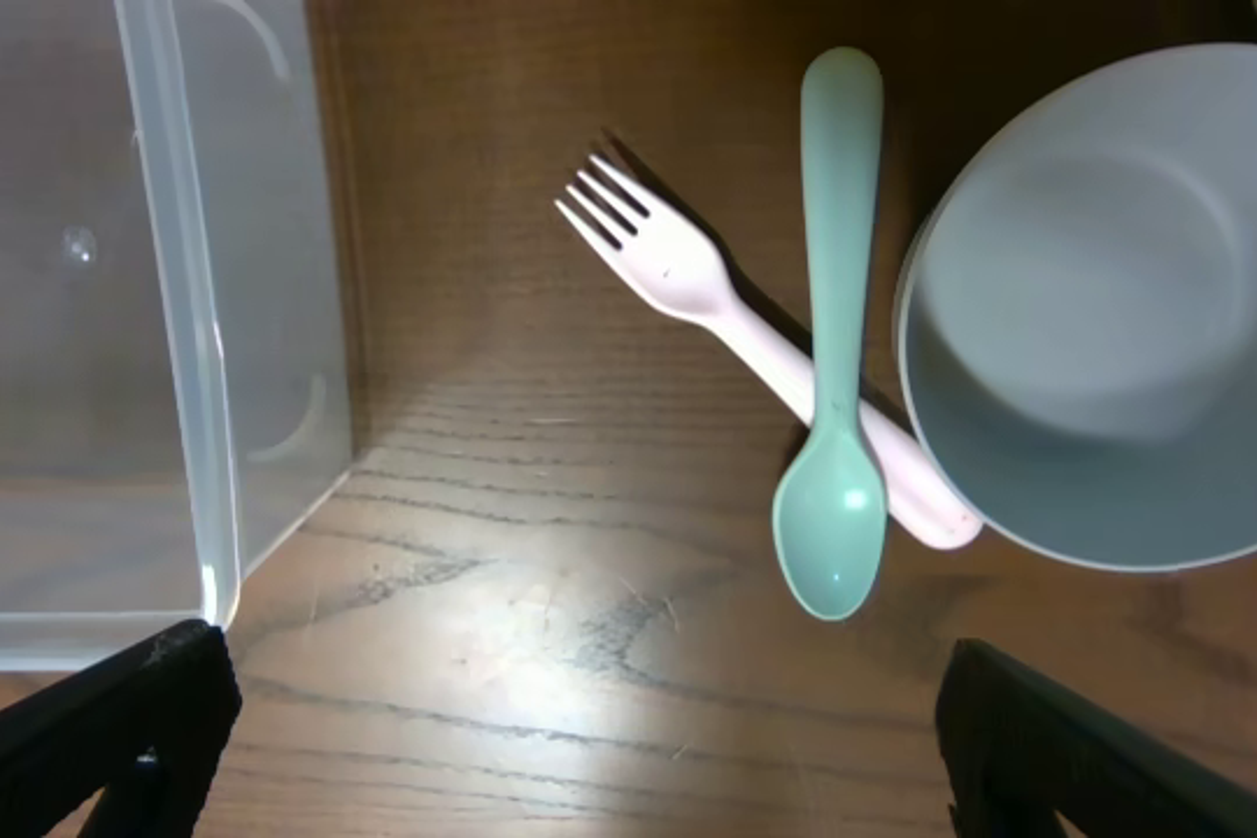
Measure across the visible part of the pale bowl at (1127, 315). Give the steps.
Real span ~ 11.8 cm
Edge pixels: (1111, 66), (1111, 569)
Span in the image = 569 - 66 = 503 px
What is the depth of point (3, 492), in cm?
26.5
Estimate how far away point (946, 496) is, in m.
0.227
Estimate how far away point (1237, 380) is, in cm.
21.0
